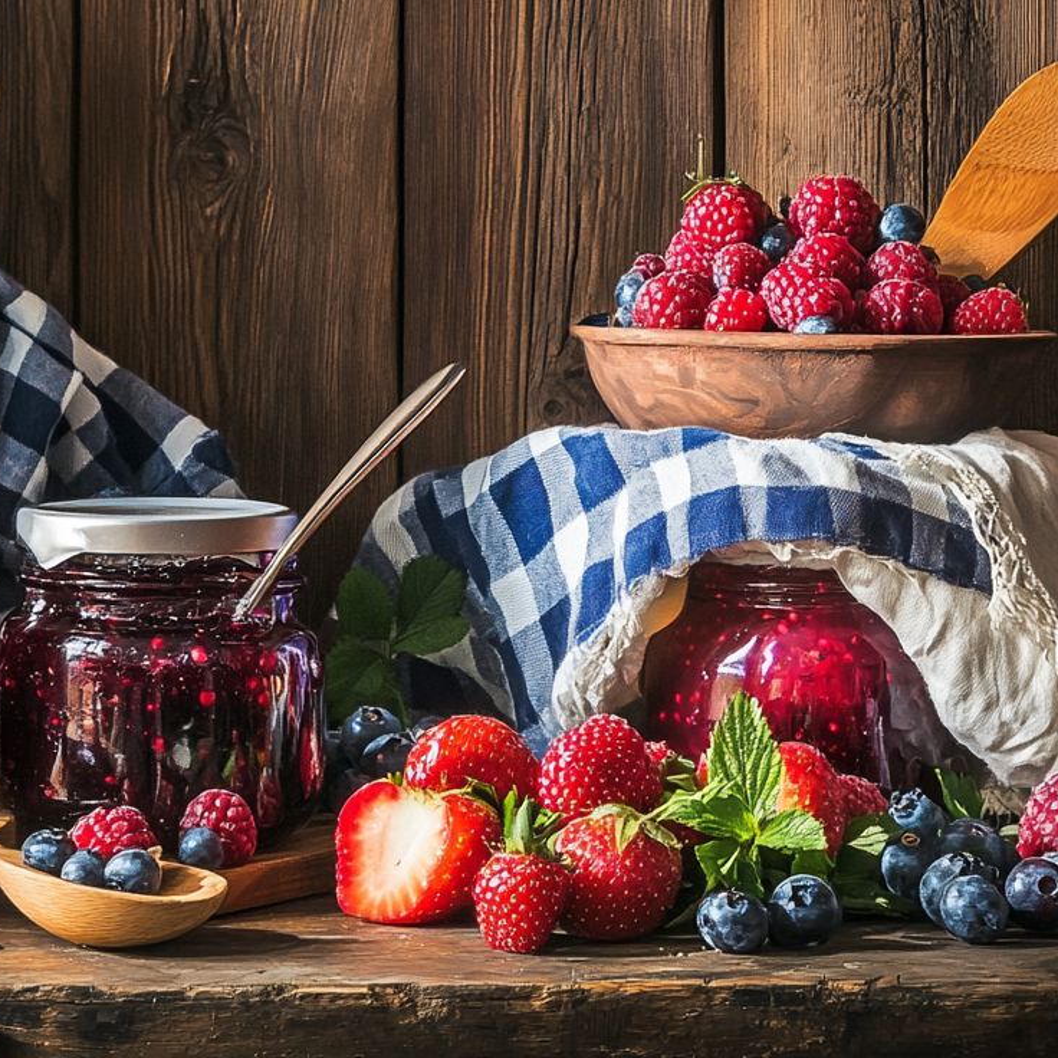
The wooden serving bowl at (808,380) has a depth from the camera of 81.2 centimeters.
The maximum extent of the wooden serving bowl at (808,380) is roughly 11.9 centimeters.
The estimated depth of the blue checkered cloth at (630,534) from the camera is 80.8 centimeters.
